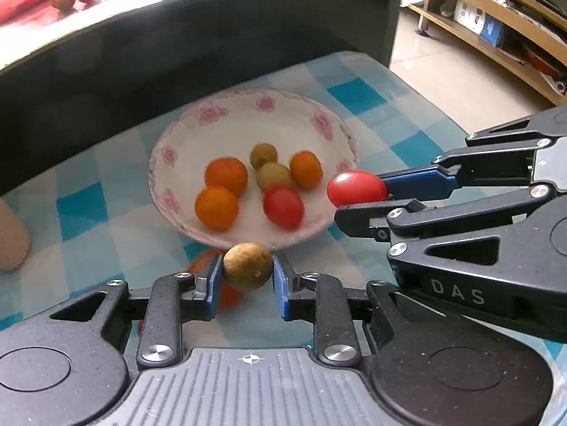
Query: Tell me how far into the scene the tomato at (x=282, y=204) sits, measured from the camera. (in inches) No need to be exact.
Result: Approximately 9 in
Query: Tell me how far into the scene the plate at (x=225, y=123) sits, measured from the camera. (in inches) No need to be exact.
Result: Approximately 12 in
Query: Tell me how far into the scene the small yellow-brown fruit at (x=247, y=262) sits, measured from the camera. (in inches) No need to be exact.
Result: Approximately 6 in
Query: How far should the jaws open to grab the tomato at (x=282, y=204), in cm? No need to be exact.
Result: Approximately 3 cm
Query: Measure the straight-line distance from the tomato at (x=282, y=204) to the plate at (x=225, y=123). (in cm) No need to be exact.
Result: Approximately 13 cm
